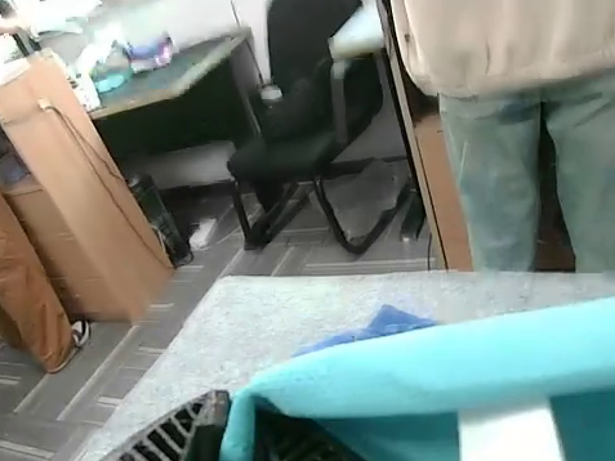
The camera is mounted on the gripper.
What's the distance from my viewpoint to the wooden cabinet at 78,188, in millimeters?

2085 mm

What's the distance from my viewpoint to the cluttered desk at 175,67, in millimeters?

2215 mm

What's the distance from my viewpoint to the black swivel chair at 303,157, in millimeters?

1943 mm

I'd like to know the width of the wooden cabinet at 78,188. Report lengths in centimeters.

38.5 cm

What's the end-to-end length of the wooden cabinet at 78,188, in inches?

37.3 in

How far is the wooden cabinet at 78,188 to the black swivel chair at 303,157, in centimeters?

80.5 cm

